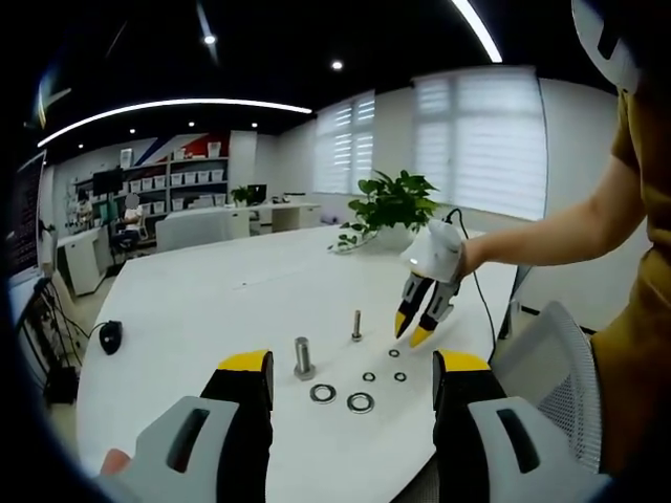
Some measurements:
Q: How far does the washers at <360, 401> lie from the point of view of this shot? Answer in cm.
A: 25.0
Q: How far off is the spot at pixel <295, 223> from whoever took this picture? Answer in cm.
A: 302.3
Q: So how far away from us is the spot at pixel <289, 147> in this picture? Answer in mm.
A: 4904
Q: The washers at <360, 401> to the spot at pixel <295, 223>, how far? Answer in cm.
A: 294.5
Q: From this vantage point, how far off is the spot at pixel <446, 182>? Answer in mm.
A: 2374
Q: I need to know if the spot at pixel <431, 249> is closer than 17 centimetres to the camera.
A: No.
